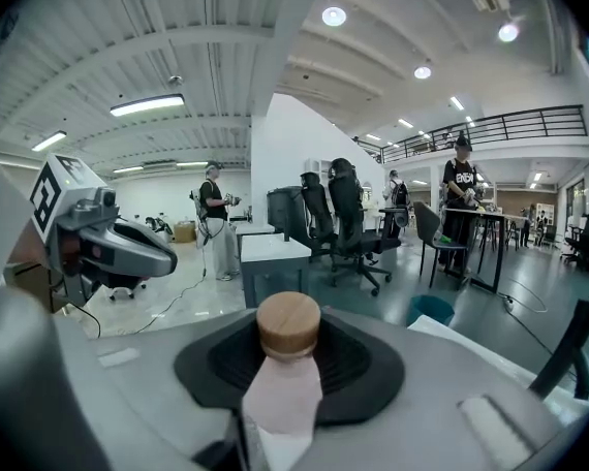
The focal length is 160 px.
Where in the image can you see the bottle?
[283, 386]

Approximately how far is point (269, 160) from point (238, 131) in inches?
50.62

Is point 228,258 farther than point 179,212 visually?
No

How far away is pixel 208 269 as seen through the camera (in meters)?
2.501

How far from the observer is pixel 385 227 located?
114.8 cm

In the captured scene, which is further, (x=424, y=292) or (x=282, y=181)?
(x=282, y=181)

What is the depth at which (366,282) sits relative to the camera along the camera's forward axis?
1466mm

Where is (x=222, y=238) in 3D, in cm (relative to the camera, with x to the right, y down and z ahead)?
(-98.9, 3.9, 202.5)

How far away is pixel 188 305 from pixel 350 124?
862.8cm

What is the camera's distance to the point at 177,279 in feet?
6.640

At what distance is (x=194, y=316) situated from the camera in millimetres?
1300

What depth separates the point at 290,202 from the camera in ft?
7.123

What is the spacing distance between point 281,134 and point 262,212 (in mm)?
1707

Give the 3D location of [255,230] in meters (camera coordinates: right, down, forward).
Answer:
(-0.459, -0.054, 1.805)

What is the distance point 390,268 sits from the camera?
1775mm

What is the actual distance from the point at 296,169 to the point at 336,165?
2.055 meters

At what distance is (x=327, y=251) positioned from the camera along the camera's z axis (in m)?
2.061

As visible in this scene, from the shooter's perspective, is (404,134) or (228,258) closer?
(228,258)
